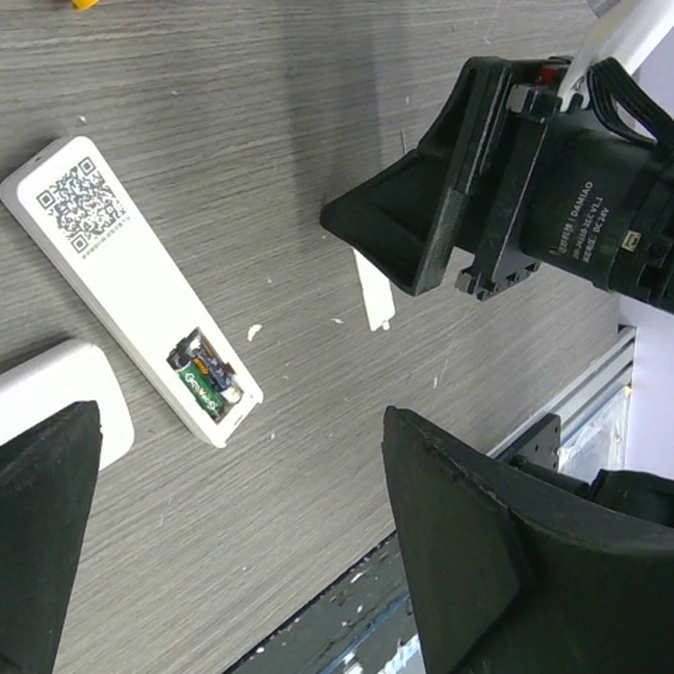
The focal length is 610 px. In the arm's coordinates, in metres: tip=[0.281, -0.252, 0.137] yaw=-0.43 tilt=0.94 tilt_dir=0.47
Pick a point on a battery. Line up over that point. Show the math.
Battery: pixel (186, 368)
Going straight down, the gripper lands at: (38, 340)
Gap right in the image ~ 0.057 m
Gap up in the image ~ -0.017 m
Image right, in the arm's axes = (cos(yaw), sin(yaw)) = (cos(-0.43), sin(-0.43)) = (0.909, -0.417)
Image up, in the arm's axes = (-sin(yaw), cos(yaw)) = (0.417, 0.909)
Move = gap right * image right + gap up * image up = 0.057 * (0.909, -0.417) + (-0.017) * (0.417, 0.909) = (0.045, -0.039) m
Target = tip + move = (0.281, -0.252) + (0.045, -0.039) = (0.326, -0.291) m
Distance to move = sqrt(0.045**2 + (-0.039)**2) = 0.060 m
Lined up already (within 0.02 m)? 0.060 >= 0.02, so no
